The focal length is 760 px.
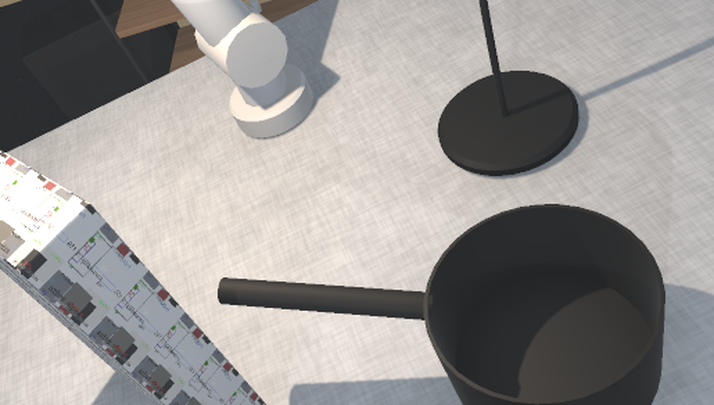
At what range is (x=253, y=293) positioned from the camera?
1.975ft

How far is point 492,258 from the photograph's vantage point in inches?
25.19

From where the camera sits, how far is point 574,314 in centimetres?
63.4

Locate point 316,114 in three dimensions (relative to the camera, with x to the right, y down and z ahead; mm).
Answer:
(-48, -105, 909)

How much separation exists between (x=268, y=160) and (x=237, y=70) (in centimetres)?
11.3

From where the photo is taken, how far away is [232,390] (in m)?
0.592

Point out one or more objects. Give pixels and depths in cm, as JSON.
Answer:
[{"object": "pot", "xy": [526, 322], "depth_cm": 64.2}, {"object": "box", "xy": [89, 285], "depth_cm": 45.7}]

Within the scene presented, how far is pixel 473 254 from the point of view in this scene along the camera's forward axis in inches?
24.58

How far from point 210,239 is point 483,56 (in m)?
0.376

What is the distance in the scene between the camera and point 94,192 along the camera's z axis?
94.4 centimetres

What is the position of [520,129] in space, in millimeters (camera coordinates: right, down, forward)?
(164, -73, 768)

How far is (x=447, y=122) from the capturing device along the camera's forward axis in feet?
2.645

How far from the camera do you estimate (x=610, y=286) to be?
63.7 cm

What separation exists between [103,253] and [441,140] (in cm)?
42.7
